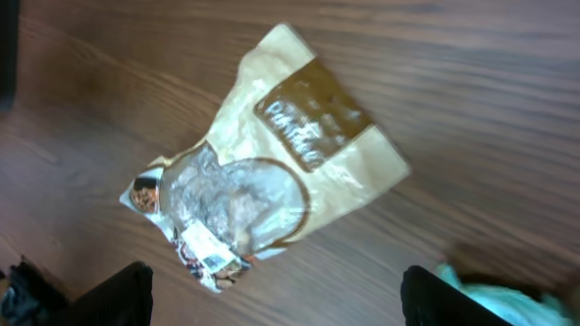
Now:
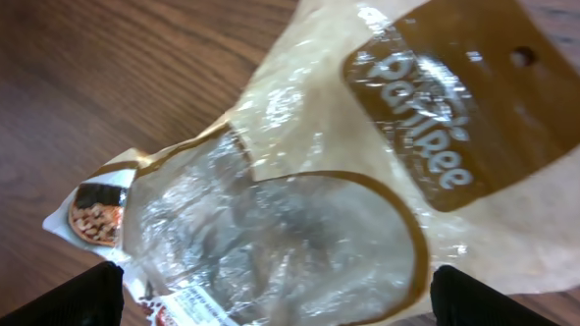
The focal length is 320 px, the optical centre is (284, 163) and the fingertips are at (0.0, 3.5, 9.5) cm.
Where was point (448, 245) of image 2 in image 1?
[315, 189]
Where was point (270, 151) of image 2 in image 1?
[225, 150]
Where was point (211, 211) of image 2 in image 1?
[202, 183]
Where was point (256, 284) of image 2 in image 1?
[228, 219]
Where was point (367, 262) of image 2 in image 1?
[280, 202]
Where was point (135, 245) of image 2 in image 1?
[167, 205]
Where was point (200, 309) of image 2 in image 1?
[202, 236]
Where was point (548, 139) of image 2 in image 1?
[344, 135]
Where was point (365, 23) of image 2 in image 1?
[261, 89]
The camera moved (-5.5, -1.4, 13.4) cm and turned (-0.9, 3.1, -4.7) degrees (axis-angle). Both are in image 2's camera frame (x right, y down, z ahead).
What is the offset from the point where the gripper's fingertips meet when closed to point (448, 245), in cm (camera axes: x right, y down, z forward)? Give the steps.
Match in image 1: (315, 189)
Lens distortion: small
Without the rotation = (315, 189) rotated by (0.9, -3.1, 4.7) degrees = (296, 186)
Parallax in x = 296 − 448 = -152 px
Pixels from centre = 296 − 284 = 12 px
Depth = (focal length × move right − pixels from centre × move ahead) ÷ parallax = (320 × (-5.5) − 12 × 13.4) ÷ (-152) = (-1760 − 160.8) ÷ (-152) = -1920.8 ÷ (-152) = 12.6 cm
Right of the camera = (x − centre x) × depth ÷ focal length = (448 − 284) × 12.6 ÷ 320 = 6.5 cm
Down from the camera = (y − centre y) × depth ÷ focal length = (245 − 163) × 12.6 ÷ 320 = 3.2 cm
Offset = (right, down, depth) − fingertips = (6.5, 3.2, 12.6) − (0.0, 3.5, 9.5) = (6.5, -0.3, 3.1) cm
Is that point where the fingertips would close? no
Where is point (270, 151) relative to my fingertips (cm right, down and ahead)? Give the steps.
Match in image 1: (225, 150)
Lens distortion: small
Without the rotation = (225, 150) rotated by (0.9, -3.1, 4.7) degrees = (208, 139)
Parallax in x = 208 − 270 = -62 px
Pixels from centre = 208 − 284 = -76 px
Depth = (focal length × move right − pixels from centre × move ahead) ÷ parallax = (320 × (-5.5) − (-76) × 13.4) ÷ (-62) = (-1760 − (-1018.4)) ÷ (-62) = -741.6 ÷ (-62) = 12.0 cm
Right of the camera = (x − centre x) × depth ÷ focal length = (270 − 284) × 12.0 ÷ 320 = -0.5 cm
Down from the camera = (y − centre y) × depth ÷ focal length = (151 − 163) × 12.0 ÷ 320 = -0.5 cm
Offset = (right, down, depth) − fingertips = (-0.5, -0.5, 12.0) − (0.0, 3.5, 9.5) = (-0.5, -4.0, 2.5) cm
Is that point where the fingertips would close? no
